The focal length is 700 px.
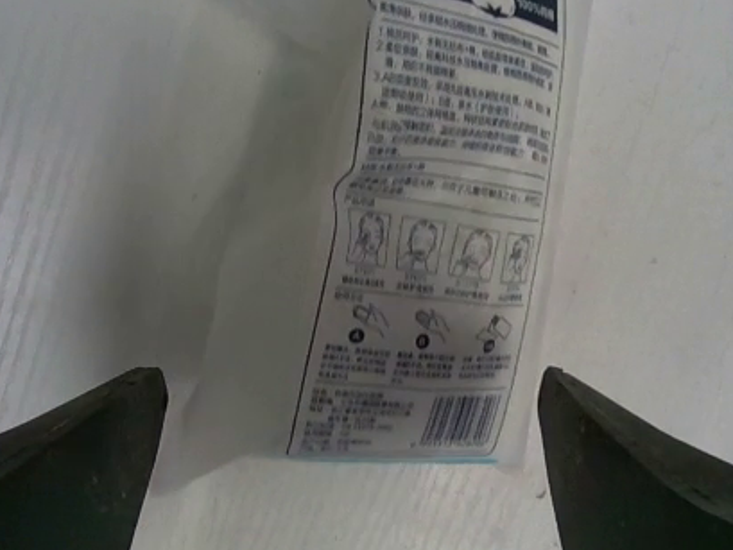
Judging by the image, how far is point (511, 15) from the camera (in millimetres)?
145

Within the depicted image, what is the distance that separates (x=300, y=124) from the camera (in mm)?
182

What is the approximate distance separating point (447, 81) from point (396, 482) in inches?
4.51

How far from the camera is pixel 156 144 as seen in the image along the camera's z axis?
0.568ft

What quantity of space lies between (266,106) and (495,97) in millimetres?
62

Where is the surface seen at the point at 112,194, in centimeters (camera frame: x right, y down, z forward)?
(-6.1, -1.9, 17.1)

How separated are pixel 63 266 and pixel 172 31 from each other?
62 millimetres

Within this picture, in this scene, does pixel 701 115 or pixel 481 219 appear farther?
pixel 701 115

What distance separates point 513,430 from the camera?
0.207m

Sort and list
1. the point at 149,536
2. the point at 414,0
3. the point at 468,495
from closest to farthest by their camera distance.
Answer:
the point at 414,0
the point at 149,536
the point at 468,495

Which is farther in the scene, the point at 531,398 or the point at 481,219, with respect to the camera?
the point at 531,398

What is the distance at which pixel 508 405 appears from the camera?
16.8 centimetres

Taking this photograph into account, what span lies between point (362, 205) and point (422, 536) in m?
0.112

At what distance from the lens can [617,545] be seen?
0.099m

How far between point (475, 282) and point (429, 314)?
0.043 ft

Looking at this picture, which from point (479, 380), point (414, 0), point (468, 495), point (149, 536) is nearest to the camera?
point (414, 0)

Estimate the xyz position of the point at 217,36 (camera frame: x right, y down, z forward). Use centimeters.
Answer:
(-3.6, -5.8, 17.4)

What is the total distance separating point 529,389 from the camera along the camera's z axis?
206 millimetres

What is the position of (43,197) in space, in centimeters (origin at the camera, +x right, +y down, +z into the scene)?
(-7.6, -1.8, 16.8)

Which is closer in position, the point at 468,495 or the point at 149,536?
the point at 149,536

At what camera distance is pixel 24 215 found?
0.547 ft

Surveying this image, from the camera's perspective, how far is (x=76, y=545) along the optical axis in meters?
0.106

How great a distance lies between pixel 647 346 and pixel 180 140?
0.151m
